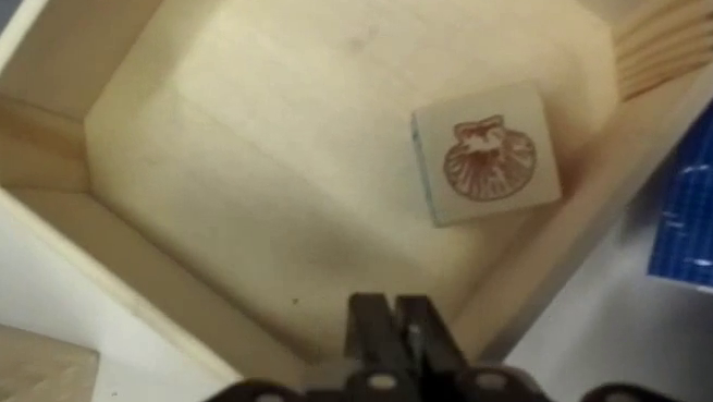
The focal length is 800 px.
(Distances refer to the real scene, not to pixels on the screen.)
how far is it pixel 422,124 to pixel 132,129
The segment joining pixel 422,124 and pixel 132,129 has a length of 8.8 centimeters.

Camera distance of pixel 110,170?
In camera coordinates, pixel 110,170 has a depth of 23.2 centimeters.

How far off is pixel 622,368 from whoever took this picture?
The depth at pixel 622,368 is 23.0 centimeters.

What's the distance to pixel 541,76 from the camera position?
The range from the camera to pixel 541,76 is 23.0 centimeters.

i need the depth for pixel 422,124
The camera sees pixel 422,124 at a depth of 20.1 centimeters.

What depth would a depth sensor at the camera report for pixel 80,85?
The depth of pixel 80,85 is 21.5 centimeters.

pixel 132,129 or pixel 36,141 nearer to camera
The nearer to the camera, of pixel 132,129 and pixel 36,141, is pixel 36,141.

